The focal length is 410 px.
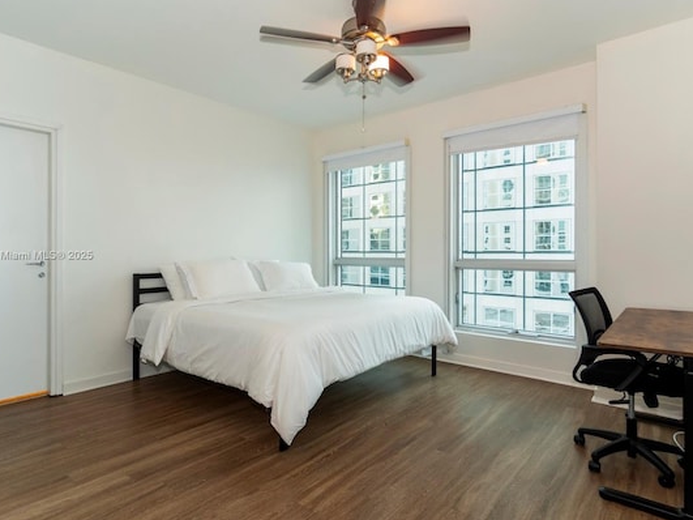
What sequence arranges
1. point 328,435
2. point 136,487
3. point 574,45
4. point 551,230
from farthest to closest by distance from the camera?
point 551,230
point 574,45
point 328,435
point 136,487

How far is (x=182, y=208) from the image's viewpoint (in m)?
4.11

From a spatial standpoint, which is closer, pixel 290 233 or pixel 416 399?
pixel 416 399

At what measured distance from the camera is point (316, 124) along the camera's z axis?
17.2 feet

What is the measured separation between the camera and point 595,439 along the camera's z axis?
2548 mm

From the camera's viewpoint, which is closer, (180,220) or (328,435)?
(328,435)

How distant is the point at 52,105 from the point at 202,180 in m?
1.39

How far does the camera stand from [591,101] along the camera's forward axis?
3438mm

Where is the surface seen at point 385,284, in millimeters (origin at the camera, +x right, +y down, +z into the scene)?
(474, 291, 5038)

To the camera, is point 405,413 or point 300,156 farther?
point 300,156

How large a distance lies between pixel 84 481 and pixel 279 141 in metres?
4.01

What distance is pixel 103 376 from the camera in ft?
11.7

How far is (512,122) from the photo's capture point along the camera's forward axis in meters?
3.81

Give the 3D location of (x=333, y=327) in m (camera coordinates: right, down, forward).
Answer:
(-0.08, 0.43, 2.66)

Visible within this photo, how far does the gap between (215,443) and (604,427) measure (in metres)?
2.46

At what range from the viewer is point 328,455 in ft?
7.74

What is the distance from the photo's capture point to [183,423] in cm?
279

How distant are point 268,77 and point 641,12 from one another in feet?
9.34

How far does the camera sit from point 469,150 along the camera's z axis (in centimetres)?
414

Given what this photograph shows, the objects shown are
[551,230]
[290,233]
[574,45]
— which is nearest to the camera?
[574,45]

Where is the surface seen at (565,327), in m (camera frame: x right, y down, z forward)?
(1.97, 0.60, 3.76)

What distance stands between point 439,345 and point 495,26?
2.69 meters

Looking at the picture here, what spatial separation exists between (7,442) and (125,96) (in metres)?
2.83
